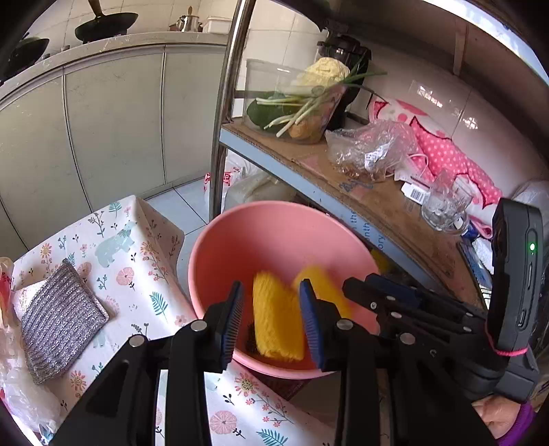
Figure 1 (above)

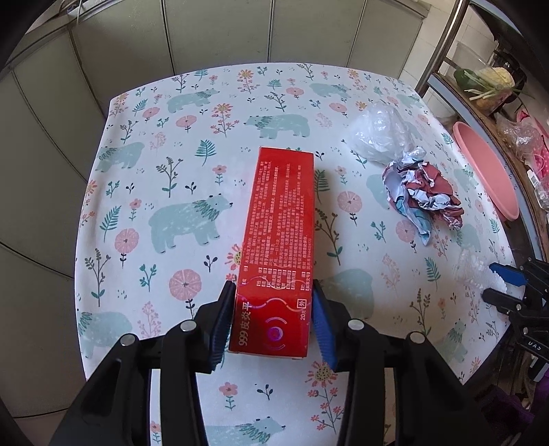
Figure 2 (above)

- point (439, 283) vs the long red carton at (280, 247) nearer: The long red carton at (280, 247)
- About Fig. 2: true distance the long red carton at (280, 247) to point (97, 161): 0.207 metres
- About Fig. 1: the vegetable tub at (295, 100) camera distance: 0.338 metres
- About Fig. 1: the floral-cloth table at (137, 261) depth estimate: 0.189 metres
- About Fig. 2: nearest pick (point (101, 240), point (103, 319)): Point (103, 319)
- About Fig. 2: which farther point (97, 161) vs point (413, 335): Point (97, 161)
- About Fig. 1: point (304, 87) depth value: 0.308 metres
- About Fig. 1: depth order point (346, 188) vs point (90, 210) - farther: Point (90, 210)
